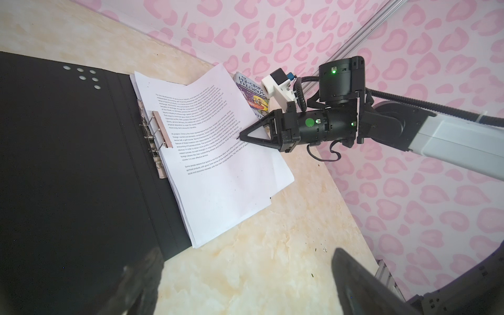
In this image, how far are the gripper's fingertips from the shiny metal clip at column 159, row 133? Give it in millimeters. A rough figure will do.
roughly 254 millimetres
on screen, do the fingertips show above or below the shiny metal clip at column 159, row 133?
below
